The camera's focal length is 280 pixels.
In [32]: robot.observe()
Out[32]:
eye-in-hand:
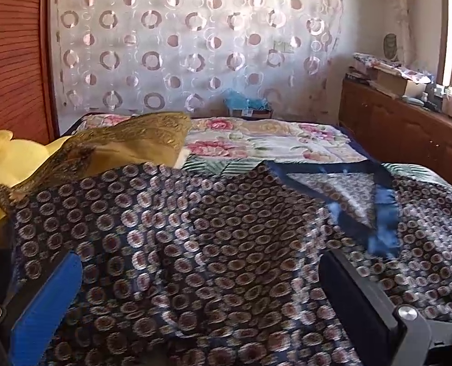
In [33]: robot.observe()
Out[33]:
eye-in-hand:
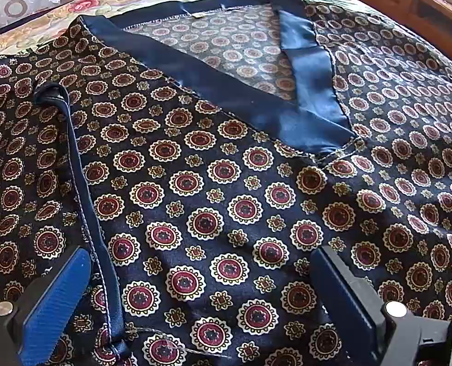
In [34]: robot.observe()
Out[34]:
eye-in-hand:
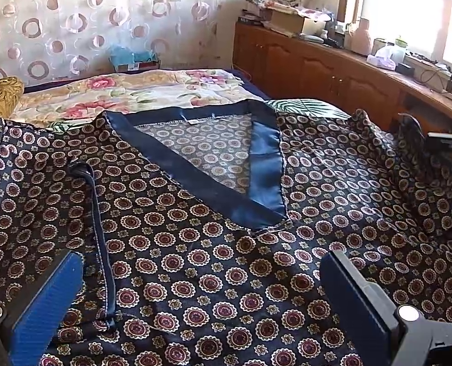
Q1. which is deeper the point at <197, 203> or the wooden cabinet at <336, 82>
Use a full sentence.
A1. Comparing how far the point at <197, 203> and the wooden cabinet at <336, 82> are from the camera, the farther is the wooden cabinet at <336, 82>.

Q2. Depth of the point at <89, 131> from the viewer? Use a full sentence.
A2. The range from the camera to the point at <89, 131> is 31.1 cm.

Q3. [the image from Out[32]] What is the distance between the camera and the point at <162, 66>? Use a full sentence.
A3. In camera coordinates, the point at <162, 66> has a depth of 190.9 cm.

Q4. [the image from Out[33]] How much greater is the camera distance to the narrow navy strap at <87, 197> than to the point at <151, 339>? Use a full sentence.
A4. The offset in depth of the narrow navy strap at <87, 197> relative to the point at <151, 339> is 2.9 cm.

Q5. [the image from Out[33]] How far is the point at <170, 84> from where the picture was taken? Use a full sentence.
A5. From where the picture was taken, the point at <170, 84> is about 17.4 cm away.

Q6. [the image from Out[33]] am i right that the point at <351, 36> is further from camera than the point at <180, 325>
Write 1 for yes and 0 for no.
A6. 1

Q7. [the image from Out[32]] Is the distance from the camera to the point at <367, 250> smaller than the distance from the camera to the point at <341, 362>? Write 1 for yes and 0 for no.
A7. 0

